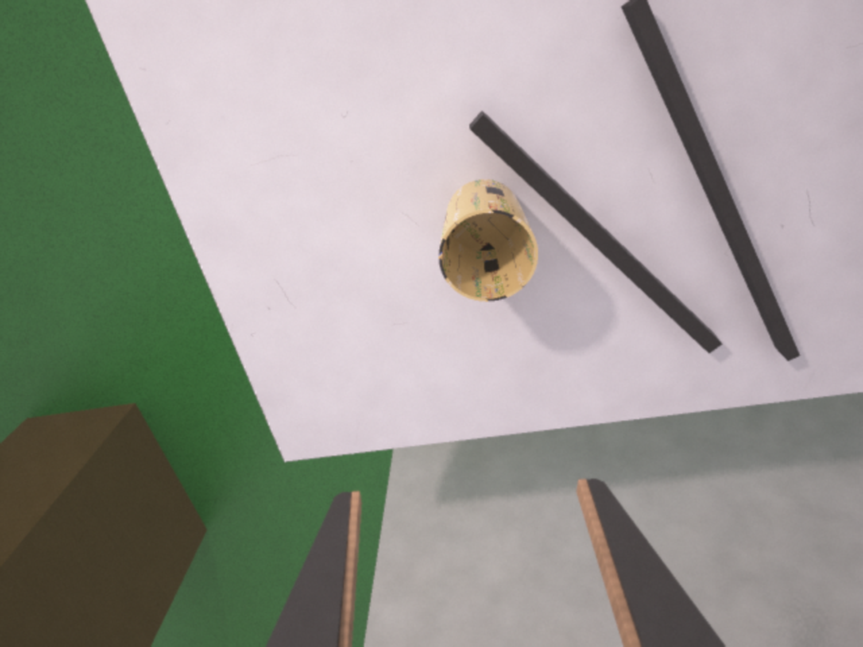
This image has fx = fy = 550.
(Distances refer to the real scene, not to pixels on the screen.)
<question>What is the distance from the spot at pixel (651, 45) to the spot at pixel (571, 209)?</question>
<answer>4.2 in</answer>
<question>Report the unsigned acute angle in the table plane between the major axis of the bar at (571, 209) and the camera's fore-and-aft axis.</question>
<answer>53°</answer>
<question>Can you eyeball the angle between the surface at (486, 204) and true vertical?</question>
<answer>1°</answer>
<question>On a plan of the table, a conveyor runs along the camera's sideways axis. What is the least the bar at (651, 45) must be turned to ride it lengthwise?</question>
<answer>56°</answer>
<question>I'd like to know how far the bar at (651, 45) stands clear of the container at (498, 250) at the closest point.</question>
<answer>4.3 in</answer>
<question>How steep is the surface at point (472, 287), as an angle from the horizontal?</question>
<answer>88°</answer>
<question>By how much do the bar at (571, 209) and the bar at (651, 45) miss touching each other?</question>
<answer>1.4 in</answer>
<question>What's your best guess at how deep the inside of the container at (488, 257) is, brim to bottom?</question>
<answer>2.8 in</answer>
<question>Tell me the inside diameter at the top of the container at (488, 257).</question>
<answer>2.2 in</answer>
